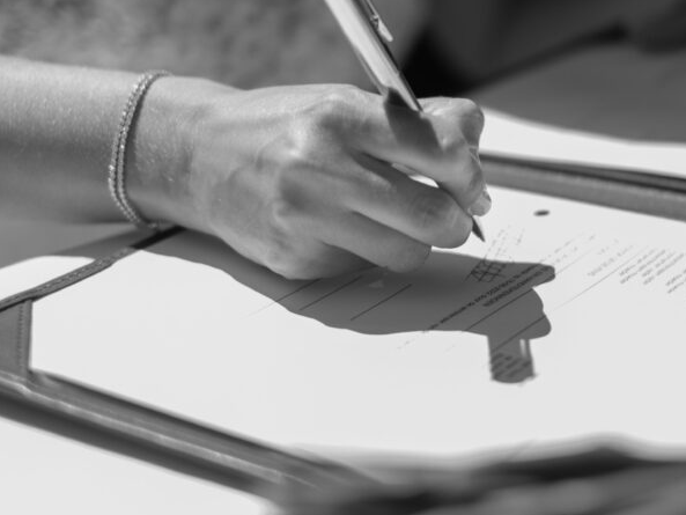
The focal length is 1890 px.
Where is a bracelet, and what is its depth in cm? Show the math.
Position in the image: (123, 151)
Edges: (124, 216), (140, 75)
Size in the image = √((140 − 124)² + (216 − 75)²) = 142 px
Real size ≈ 5.1 cm
Depth = focal length × real size ÷ size in the image = 1890 × 5.1 ÷ 142 = 67.9 cm
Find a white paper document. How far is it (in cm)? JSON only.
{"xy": [515, 338], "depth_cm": 59.9}
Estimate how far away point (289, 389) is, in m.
0.57
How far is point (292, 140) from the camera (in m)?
0.62
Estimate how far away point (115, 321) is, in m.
0.62
